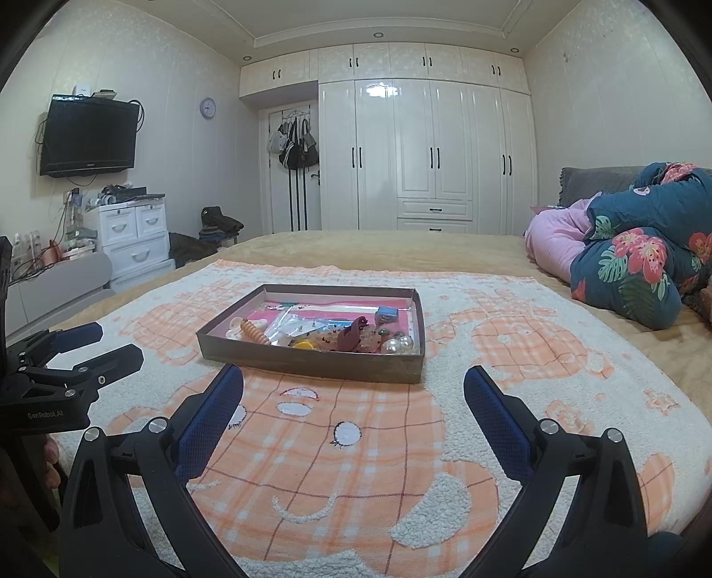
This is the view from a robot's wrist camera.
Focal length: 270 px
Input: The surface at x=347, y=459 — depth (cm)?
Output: 19.1
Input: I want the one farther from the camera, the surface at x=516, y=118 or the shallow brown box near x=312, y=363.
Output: surface at x=516, y=118
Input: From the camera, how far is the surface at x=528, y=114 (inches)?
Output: 80.5
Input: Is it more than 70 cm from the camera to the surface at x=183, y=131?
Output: Yes.
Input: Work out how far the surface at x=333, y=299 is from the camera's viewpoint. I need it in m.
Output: 0.519
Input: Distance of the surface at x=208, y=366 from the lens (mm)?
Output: 322
